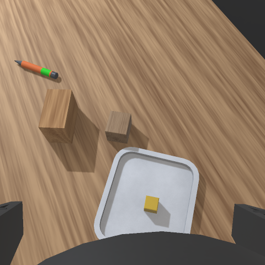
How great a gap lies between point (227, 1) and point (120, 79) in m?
0.56

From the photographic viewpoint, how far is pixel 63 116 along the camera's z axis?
0.43 metres

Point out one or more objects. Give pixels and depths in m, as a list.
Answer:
- marker [38, 69]: 0.524 m
- tray [141, 182]: 0.427 m
- block [118, 127]: 0.438 m
- cube [151, 204]: 0.393 m

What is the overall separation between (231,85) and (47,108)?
0.32 meters

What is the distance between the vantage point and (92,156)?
452 millimetres

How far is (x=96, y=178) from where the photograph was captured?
0.43 meters

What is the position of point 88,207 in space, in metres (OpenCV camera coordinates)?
(-0.065, 0.111, 0.415)

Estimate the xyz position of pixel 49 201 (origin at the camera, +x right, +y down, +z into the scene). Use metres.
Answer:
(-0.125, 0.104, 0.420)

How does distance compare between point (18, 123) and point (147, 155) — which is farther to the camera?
point (18, 123)

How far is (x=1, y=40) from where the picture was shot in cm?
57.9

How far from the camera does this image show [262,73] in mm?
518

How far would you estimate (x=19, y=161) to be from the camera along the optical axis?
45.2cm

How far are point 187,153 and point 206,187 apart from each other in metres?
0.06

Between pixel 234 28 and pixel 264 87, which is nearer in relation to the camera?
pixel 264 87

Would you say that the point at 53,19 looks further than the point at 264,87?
Yes

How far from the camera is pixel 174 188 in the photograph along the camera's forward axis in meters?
0.42

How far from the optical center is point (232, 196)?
41.6 cm

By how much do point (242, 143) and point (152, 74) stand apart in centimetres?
19.8
